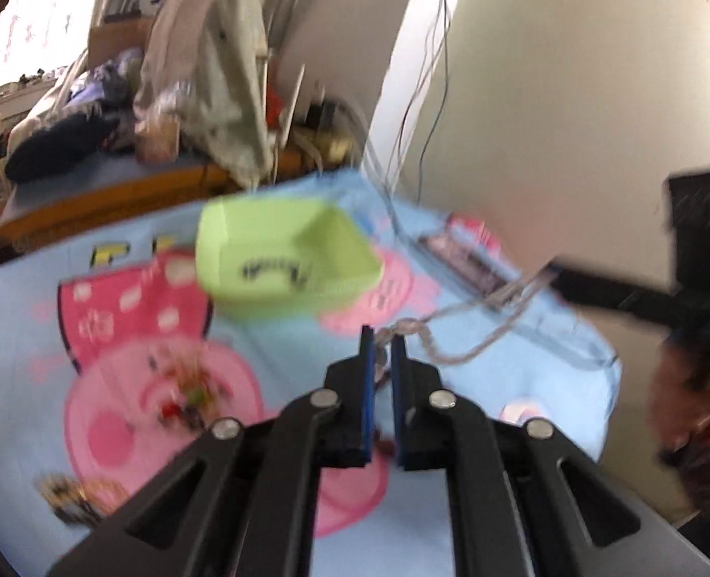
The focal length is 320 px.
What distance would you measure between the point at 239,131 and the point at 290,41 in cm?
44.0

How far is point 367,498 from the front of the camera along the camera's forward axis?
0.591ft

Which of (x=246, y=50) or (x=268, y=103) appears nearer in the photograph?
(x=246, y=50)

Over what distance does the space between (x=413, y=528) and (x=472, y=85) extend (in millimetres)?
700

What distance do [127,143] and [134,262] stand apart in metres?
0.303

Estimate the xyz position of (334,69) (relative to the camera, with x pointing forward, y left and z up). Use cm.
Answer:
(56.5, 5.5, 47.2)

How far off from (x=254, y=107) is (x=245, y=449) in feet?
1.537

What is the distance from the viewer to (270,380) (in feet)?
0.779

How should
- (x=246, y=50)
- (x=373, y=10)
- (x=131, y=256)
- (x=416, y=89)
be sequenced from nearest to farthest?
(x=131, y=256) < (x=246, y=50) < (x=373, y=10) < (x=416, y=89)

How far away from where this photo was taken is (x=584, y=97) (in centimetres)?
37.0

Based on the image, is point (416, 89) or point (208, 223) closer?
point (208, 223)

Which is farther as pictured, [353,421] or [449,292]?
[449,292]

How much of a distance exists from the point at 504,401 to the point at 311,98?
0.707 m

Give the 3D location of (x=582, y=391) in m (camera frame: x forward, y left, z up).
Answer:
(0.287, -0.265, -0.129)

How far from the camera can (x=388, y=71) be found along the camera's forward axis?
48.9cm

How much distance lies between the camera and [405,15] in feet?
1.339

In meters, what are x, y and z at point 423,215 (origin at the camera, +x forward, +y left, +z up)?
(0.552, -0.124, 0.132)

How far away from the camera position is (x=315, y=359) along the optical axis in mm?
264

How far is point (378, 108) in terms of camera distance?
0.537 meters

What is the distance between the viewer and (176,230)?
1.191ft

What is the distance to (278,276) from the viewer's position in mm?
330

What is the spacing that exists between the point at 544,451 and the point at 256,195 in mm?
507

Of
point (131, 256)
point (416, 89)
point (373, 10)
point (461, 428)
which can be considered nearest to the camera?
point (461, 428)
